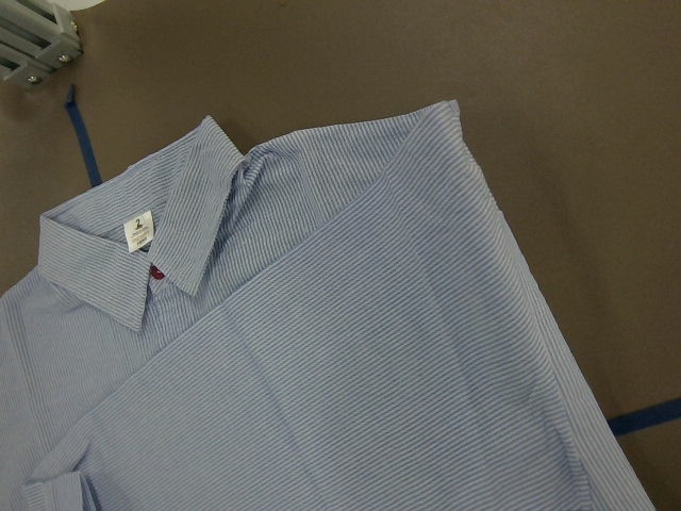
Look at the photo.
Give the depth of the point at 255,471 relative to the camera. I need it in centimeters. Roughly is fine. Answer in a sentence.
From where the picture was taken, the point at 255,471 is about 32 cm away.

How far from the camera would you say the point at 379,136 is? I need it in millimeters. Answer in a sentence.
The depth of the point at 379,136 is 311 mm.

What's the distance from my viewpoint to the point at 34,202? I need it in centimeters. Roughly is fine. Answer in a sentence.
The point at 34,202 lies at roughly 39 cm from the camera.

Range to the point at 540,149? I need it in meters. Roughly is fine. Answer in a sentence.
The point at 540,149 lies at roughly 0.28 m from the camera.

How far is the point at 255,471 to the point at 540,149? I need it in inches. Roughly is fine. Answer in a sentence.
Going straight from the point at 255,471 to the point at 540,149 covers 10 in.

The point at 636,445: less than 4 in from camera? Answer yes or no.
no

